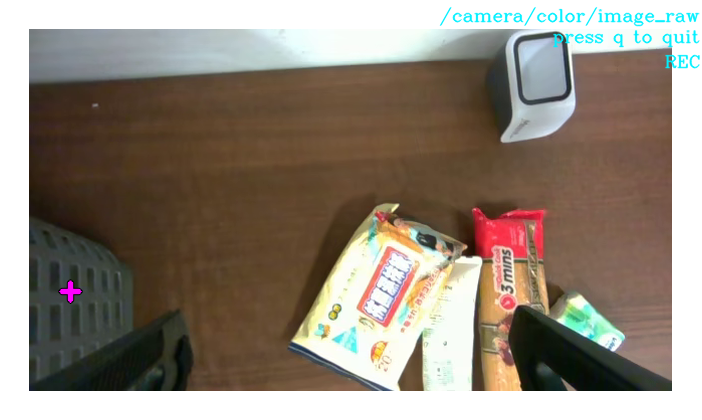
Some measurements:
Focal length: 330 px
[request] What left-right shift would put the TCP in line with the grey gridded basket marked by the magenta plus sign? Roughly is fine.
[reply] left by 0.25 m
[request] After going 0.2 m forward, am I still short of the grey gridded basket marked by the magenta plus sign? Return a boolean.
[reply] false
